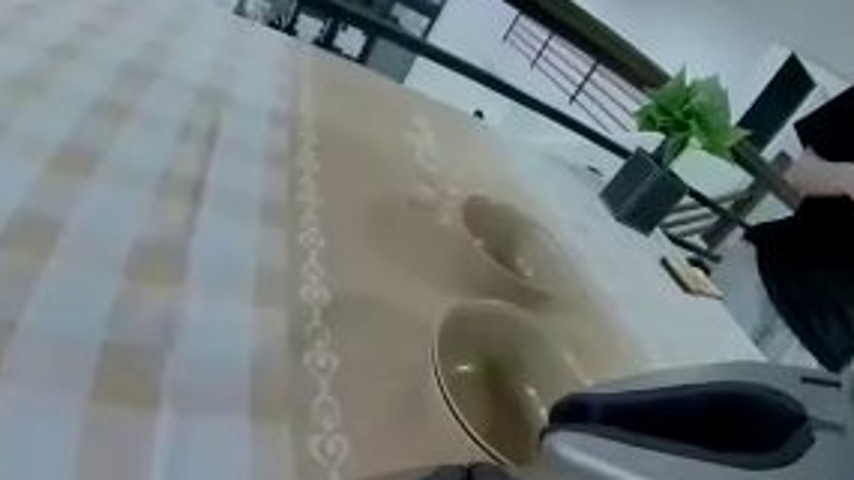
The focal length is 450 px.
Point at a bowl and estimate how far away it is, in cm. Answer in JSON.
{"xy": [504, 367], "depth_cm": 28.3}
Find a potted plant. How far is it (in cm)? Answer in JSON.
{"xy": [690, 109], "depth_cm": 60.4}
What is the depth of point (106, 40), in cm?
34.3
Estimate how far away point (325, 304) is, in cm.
27.1
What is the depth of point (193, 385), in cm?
18.7
